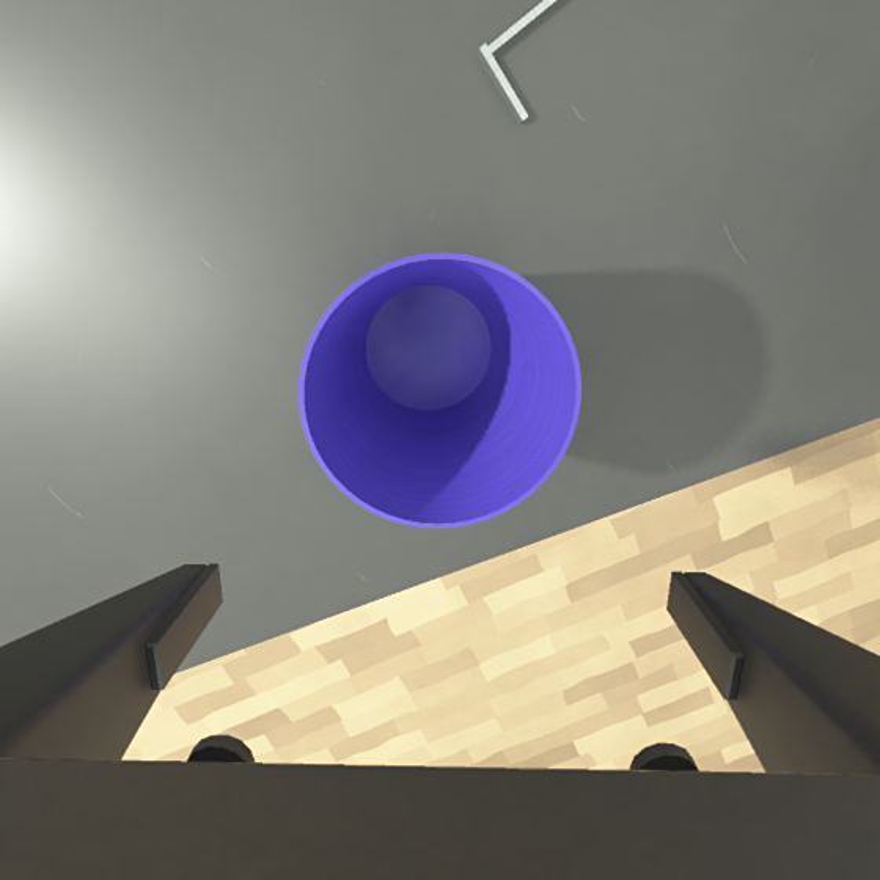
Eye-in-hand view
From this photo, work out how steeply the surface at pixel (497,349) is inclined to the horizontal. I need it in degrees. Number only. 78
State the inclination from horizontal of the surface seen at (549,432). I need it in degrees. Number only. 83
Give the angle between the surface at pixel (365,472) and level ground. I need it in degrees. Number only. 82
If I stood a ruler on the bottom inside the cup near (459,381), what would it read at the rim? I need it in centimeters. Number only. 8.1
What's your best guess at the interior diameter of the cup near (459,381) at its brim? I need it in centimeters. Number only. 7.7
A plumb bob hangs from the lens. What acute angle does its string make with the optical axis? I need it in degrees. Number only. 19
